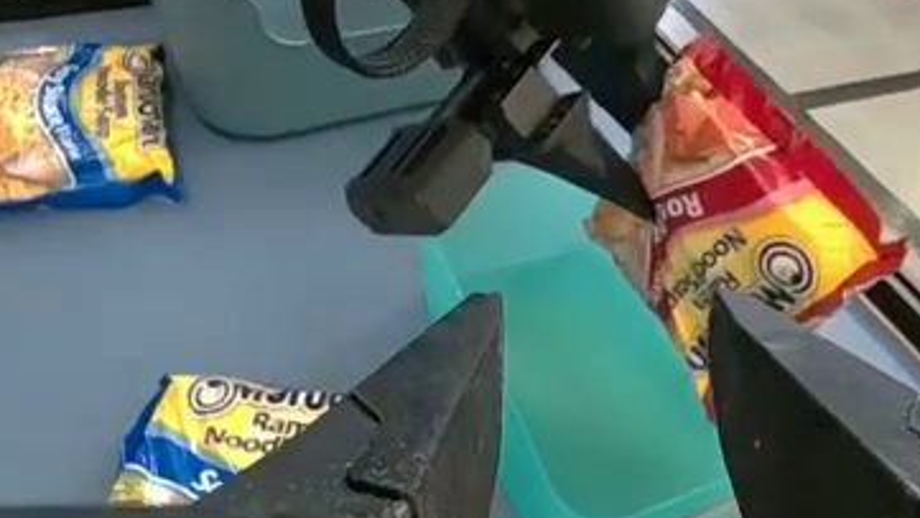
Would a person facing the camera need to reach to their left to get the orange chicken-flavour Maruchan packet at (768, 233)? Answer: yes
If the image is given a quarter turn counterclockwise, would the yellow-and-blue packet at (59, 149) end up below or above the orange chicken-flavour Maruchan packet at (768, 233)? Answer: below
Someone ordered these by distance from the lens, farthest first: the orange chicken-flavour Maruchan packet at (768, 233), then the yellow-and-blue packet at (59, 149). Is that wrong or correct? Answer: wrong
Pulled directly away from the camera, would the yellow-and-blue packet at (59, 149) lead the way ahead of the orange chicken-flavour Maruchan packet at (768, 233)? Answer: yes
